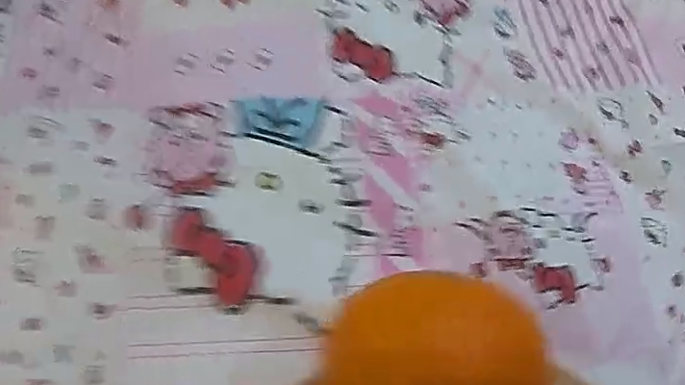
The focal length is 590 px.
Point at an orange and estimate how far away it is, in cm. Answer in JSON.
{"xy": [437, 372], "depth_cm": 18.0}
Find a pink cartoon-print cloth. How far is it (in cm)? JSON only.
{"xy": [624, 38], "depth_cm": 34.5}
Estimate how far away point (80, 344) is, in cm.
25.4
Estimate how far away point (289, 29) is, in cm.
34.3
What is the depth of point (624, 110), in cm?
32.3
